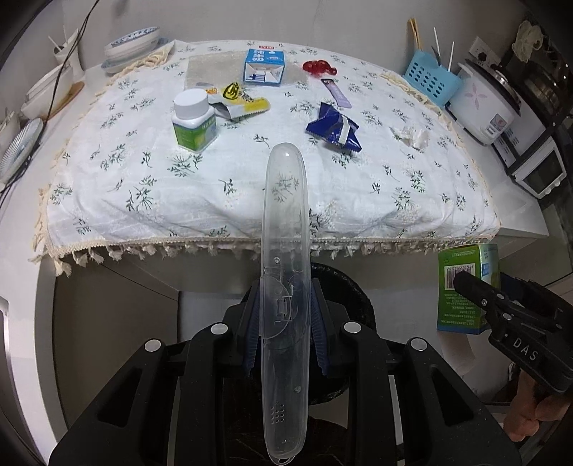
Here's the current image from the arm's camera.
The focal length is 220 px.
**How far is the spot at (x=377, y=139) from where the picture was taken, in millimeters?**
Looks like 301 mm.

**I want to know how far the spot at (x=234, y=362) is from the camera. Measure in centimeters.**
It's about 6.5 cm away.

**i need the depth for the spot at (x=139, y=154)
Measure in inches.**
8.5 in.

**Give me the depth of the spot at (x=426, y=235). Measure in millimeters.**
Around 287 mm.

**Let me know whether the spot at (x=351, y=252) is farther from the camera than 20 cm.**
Yes.

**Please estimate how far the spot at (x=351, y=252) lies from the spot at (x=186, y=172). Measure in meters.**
Around 0.241 m, point to point.

